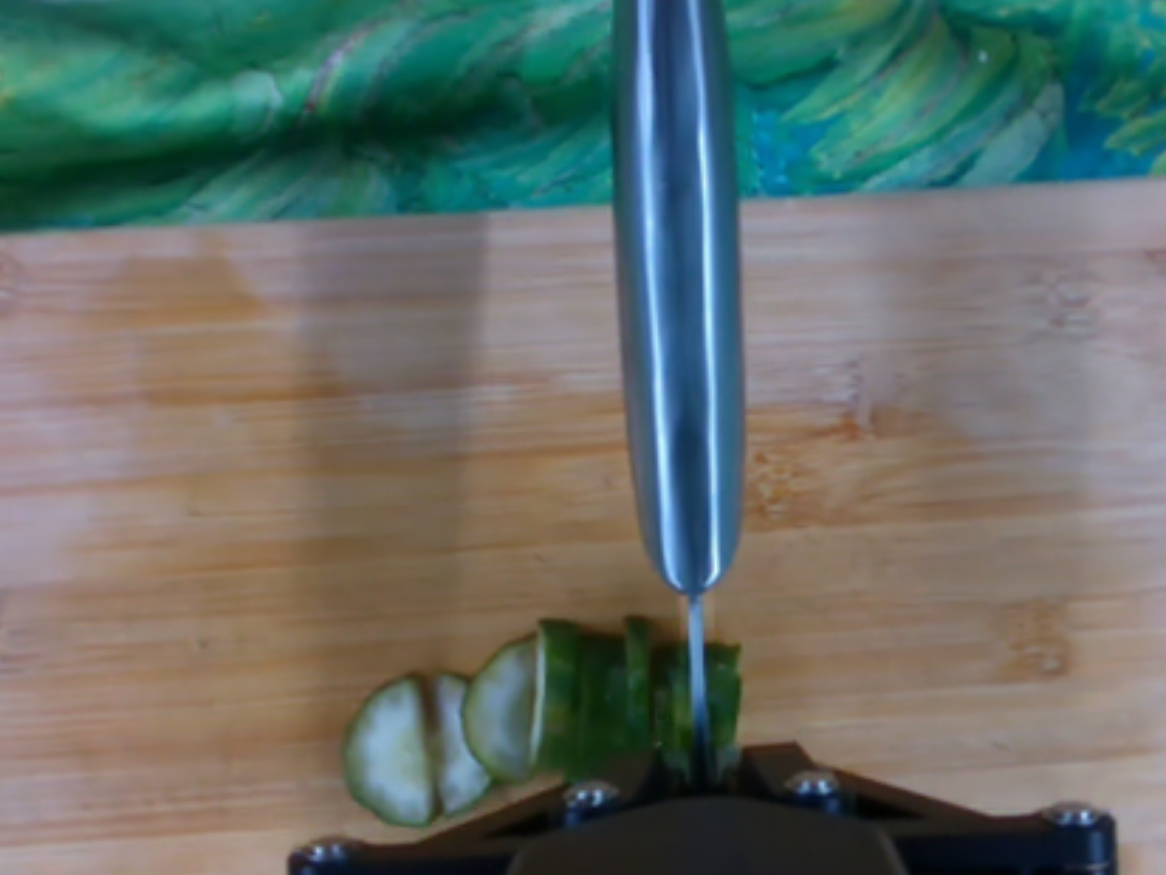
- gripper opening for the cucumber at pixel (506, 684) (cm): 1.6
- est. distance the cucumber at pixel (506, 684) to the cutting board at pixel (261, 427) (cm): 8.1
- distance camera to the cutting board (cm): 29.2
